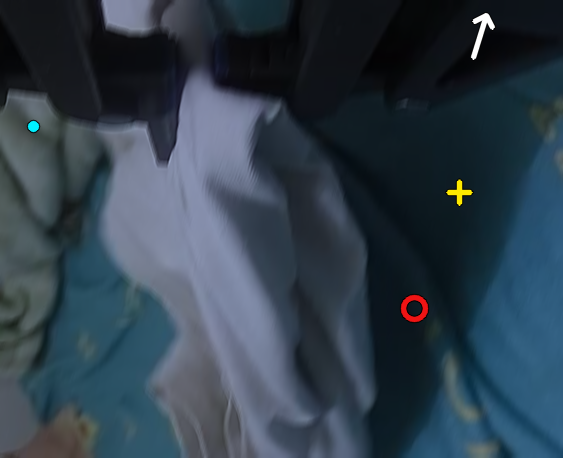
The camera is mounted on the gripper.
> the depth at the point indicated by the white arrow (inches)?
2.9
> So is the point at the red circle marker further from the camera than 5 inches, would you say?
Yes.
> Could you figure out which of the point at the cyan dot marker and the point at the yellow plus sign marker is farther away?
point at the cyan dot marker
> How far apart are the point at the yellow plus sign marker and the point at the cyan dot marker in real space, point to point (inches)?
18.1
